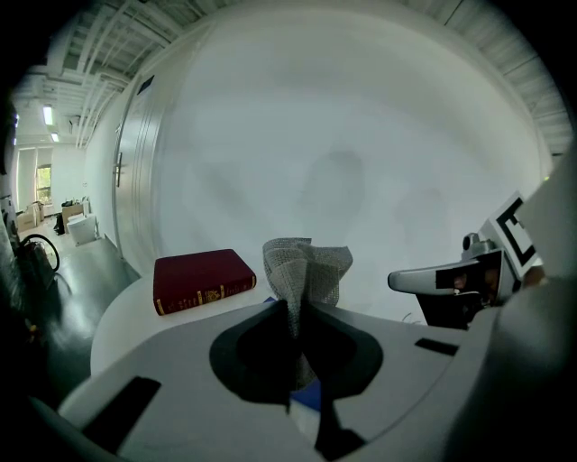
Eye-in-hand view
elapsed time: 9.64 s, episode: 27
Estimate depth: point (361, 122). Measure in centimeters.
roughly 35 cm

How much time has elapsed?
The elapsed time is 9.64 s.

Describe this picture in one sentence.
A robot gripper holds a crumpled grey cloth above a white table with a thick book on it, next to a white wall, with a hallway visible at the left.

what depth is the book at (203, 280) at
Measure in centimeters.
roughly 25 cm

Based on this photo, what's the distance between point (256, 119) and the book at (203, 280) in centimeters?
roughly 54 cm

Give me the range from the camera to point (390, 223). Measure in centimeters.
roughly 40 cm

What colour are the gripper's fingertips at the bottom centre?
The gripper's fingertips are black.

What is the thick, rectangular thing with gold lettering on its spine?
A hardcover book

